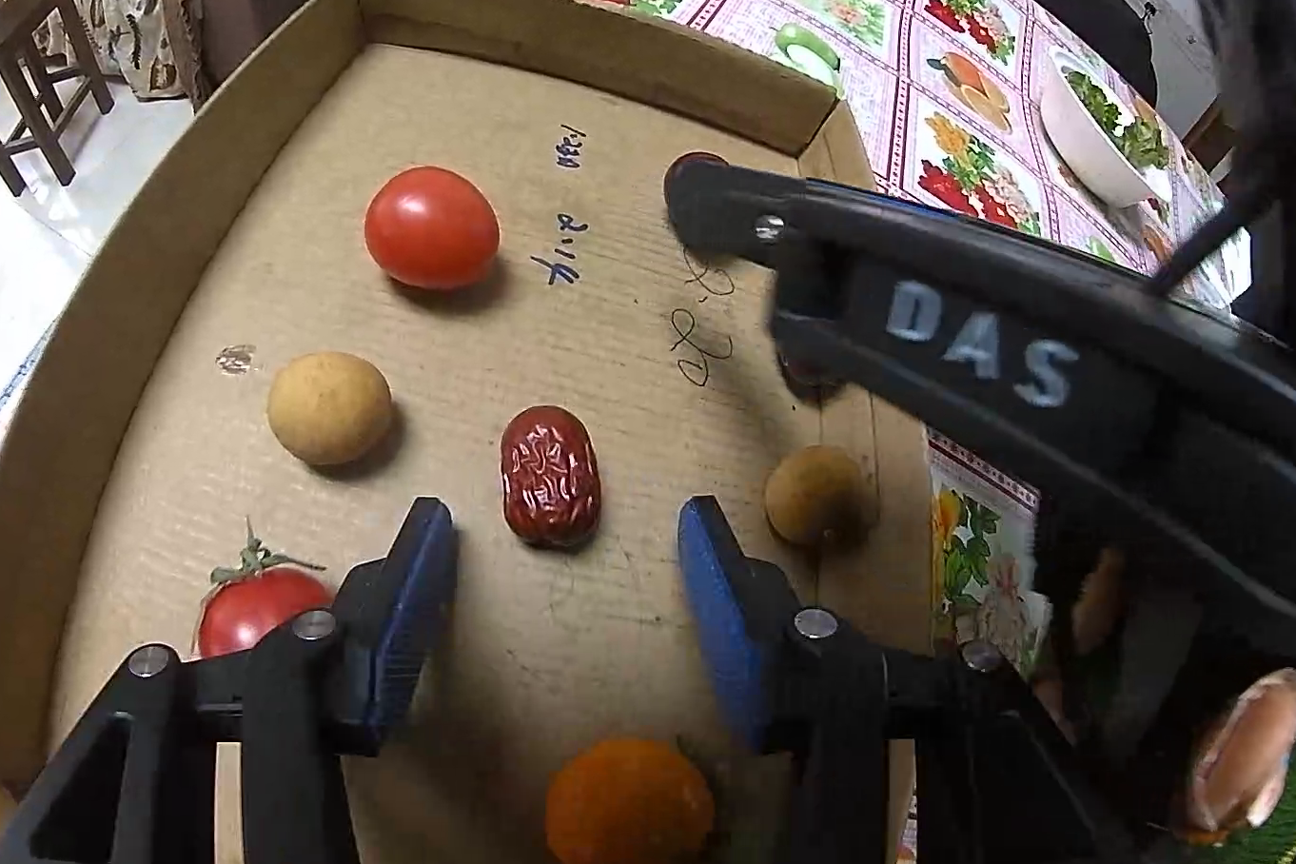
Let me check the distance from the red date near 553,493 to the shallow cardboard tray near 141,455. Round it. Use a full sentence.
The Euclidean distance from the red date near 553,493 to the shallow cardboard tray near 141,455 measures 4 inches.
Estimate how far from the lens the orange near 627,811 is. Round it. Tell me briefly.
The depth of the orange near 627,811 is 3 inches.
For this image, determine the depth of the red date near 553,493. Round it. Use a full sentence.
Looking through the camera, the red date near 553,493 is about 5 inches away.
